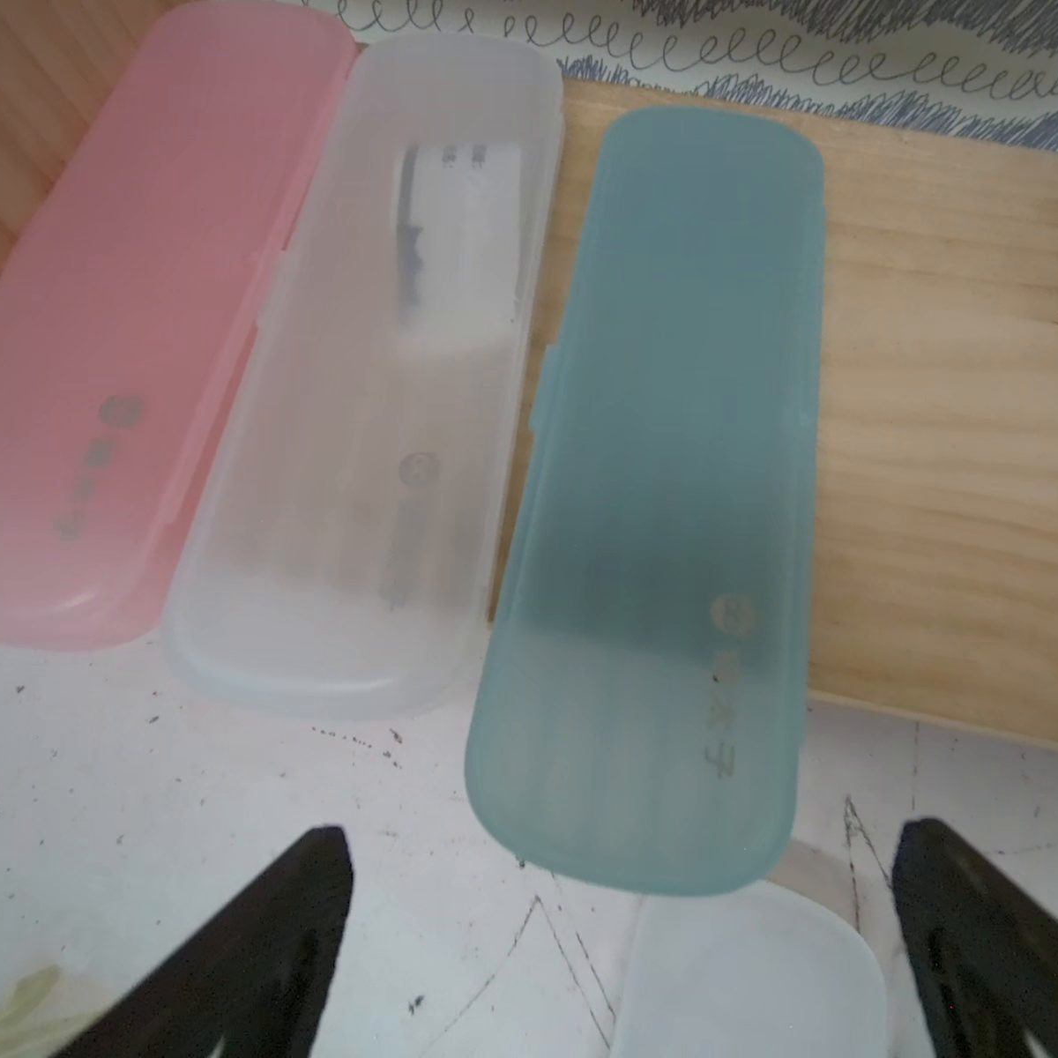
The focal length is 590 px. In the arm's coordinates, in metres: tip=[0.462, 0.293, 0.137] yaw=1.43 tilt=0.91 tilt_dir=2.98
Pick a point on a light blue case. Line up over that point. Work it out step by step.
Light blue case: pixel (638, 725)
Spot straight below the gripper: (615, 849)
Gap right in the picture ≈ 0.006 m
Gap up in the picture ≈ 0.023 m
Picture right, in the arm's axes = (cos(yaw), sin(yaw)) = (cos(1.43), sin(1.43)) = (0.140, 0.990)
Picture up, in the arm's axes = (-sin(yaw), cos(yaw)) = (-0.990, 0.140)
Move = gap right × picture right + gap up × picture up = 0.006 × (0.140, 0.990) + 0.023 × (-0.990, 0.140) = (-0.022, 0.009) m
Target = tip + move = (0.462, 0.293) + (-0.022, 0.009) = (0.440, 0.302) m
Length of the move = √((-0.022)² + 0.009²) = 0.024 m
Already lined up (within 0.02 m)? 0.024 ≥ 0.02, so no
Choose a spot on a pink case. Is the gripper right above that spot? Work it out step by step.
Pink case: pixel (21, 526)
Spot straight below the gripper: (615, 849)
Gap right in the picture ≈ -0.144 m
Gap up in the picture ≈ 0.063 m
Picture right, in the arm's axes = (cos(yaw), sin(yaw)) = (cos(1.43), sin(1.43)) = (0.140, 0.990)
Picture up, in the arm's axes = (-sin(yaw), cos(yaw)) = (-0.990, 0.140)
Move = gap right × picture right + gap up × picture up = -0.144 × (0.140, 0.990) + 0.063 × (-0.990, 0.140) = (-0.083, -0.134) m
Target = tip + move = (0.462, 0.293) + (-0.083, -0.134) = (0.379, 0.159) m
Length of the move = √((-0.083)² + (-0.134)²) = 0.158 m
Lined up (within 0.02 m)? 0.158 ≥ 0.02, so no
